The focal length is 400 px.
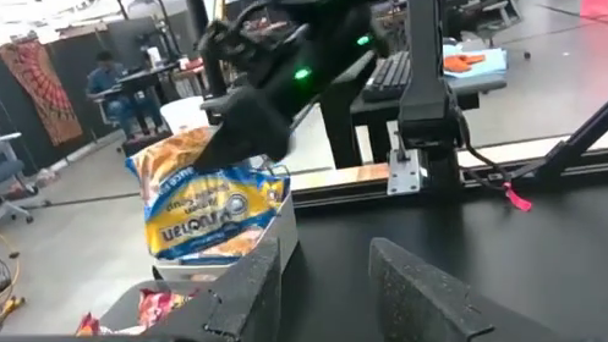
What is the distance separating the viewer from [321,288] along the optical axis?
48.8cm

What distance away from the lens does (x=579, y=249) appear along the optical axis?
439 mm

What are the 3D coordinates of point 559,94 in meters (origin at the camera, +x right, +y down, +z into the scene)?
(2.047, -0.610, 3.252)

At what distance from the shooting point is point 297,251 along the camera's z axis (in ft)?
1.90

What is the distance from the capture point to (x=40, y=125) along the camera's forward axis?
192.17 inches

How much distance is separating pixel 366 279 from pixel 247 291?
0.43 meters

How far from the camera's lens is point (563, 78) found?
354.1 cm

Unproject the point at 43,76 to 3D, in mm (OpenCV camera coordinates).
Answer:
(-3292, -1197, 4896)

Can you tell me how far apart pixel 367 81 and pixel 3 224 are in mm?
4159

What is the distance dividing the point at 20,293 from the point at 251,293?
121.54 inches

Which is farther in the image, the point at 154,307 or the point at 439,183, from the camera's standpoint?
the point at 439,183

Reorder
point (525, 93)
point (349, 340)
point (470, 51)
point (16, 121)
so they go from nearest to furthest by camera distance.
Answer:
point (349, 340) < point (470, 51) < point (525, 93) < point (16, 121)

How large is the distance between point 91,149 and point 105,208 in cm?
225.0

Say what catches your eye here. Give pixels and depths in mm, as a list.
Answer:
- blue-and-yellow noodle packet [206, 207]: 455 mm

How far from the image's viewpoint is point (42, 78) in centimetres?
488.6

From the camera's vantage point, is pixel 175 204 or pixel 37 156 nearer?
pixel 175 204

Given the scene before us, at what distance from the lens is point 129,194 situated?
3622 mm

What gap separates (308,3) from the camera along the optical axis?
0.30 meters
